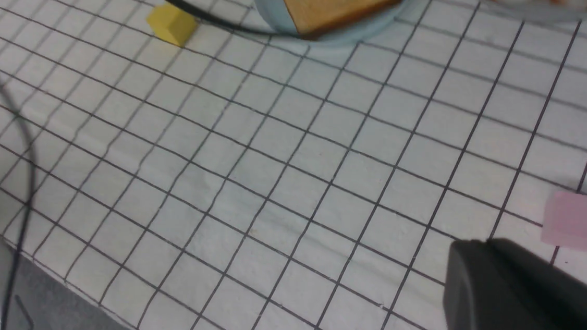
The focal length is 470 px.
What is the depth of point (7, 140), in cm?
56.8
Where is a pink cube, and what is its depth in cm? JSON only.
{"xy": [576, 211], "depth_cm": 35.9}
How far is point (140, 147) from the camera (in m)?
0.519
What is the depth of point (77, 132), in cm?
54.8
